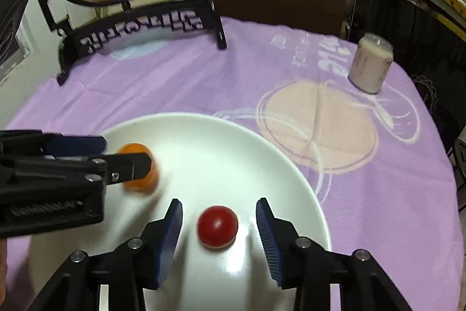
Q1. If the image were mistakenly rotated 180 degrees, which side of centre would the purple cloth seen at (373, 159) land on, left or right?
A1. Left

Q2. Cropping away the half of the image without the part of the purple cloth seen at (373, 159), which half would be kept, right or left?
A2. Right

